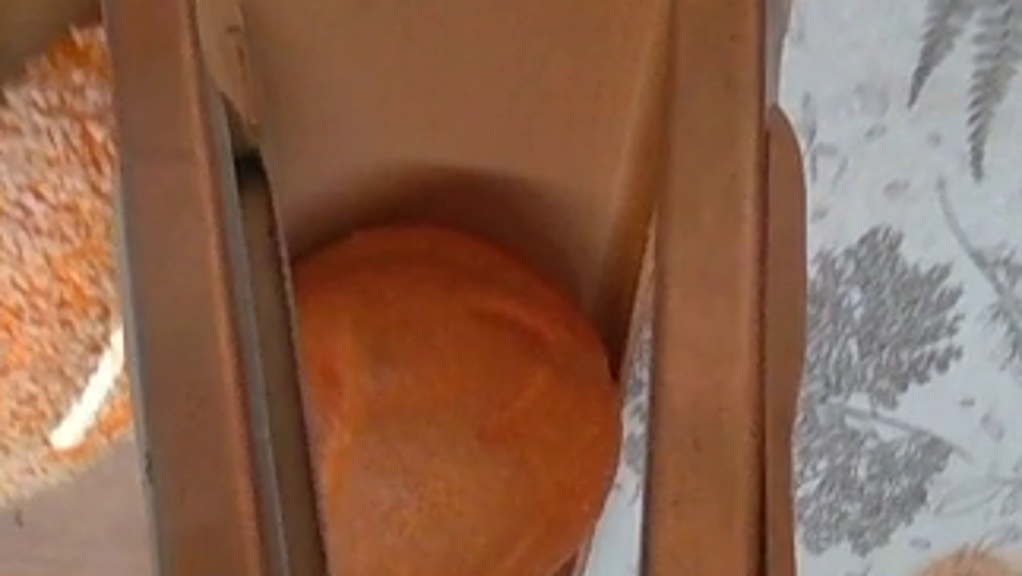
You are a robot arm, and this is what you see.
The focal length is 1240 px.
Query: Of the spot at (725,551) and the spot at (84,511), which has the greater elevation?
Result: The spot at (725,551)
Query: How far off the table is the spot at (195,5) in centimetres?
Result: About 19.5cm
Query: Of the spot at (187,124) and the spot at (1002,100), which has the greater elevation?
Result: The spot at (187,124)
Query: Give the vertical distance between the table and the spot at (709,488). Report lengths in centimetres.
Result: About 22.0cm
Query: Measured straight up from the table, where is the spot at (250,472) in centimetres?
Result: About 21.4cm
